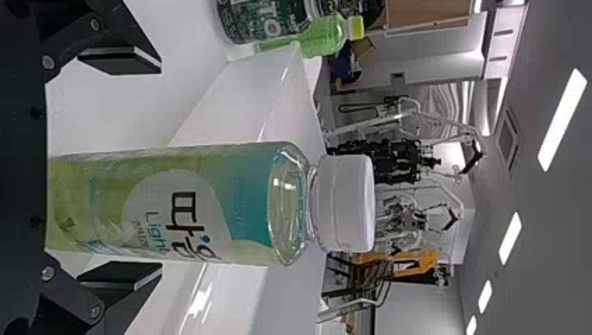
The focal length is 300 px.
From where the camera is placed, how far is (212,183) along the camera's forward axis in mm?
120

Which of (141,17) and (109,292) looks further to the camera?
(141,17)

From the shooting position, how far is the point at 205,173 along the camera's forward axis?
12.3 centimetres

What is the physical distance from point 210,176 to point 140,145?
0.144 metres

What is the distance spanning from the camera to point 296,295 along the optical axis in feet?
1.396

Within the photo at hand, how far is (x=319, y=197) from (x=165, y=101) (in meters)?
0.202

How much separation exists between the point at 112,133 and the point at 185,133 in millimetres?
63

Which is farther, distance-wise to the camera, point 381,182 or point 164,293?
point 381,182

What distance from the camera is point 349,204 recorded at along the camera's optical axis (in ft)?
0.372

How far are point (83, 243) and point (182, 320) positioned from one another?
0.061 meters

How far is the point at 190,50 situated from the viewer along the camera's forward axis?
0.297 meters

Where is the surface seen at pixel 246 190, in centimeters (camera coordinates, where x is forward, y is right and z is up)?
(11.5, -2.0, -0.9)

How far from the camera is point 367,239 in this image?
0.117m

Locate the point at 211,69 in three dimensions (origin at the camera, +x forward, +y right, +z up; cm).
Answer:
(33.1, -9.7, 10.7)

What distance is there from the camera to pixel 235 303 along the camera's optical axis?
364 millimetres

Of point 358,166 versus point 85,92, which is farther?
point 85,92

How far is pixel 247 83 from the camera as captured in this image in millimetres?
295

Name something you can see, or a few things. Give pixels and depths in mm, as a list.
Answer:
- bottle (173, 203): 123 mm
